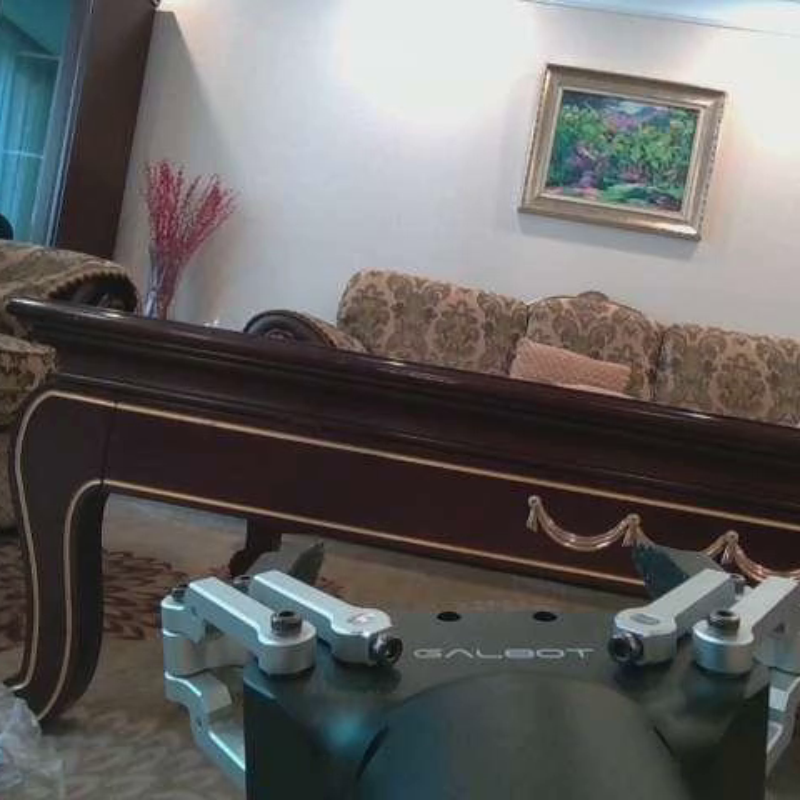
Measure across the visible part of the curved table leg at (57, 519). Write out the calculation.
Actual size ≈ 38.7 cm
Opposite edges: (48, 717), (63, 394)
Size in the image = √((63 - 48)² + (717 - 394)²) = 323 px
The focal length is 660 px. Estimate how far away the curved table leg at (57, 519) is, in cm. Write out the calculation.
Depth = focal length × actual size / size in the image = 660 × 38.7 / 323 = 79.1 cm
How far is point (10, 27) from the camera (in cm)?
267.5
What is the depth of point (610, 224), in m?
2.876
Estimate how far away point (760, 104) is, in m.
2.847
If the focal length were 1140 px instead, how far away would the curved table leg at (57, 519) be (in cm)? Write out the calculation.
Depth = focal length × actual size / size in the image = 1140 × 38.7 / 323 = 136.6 cm
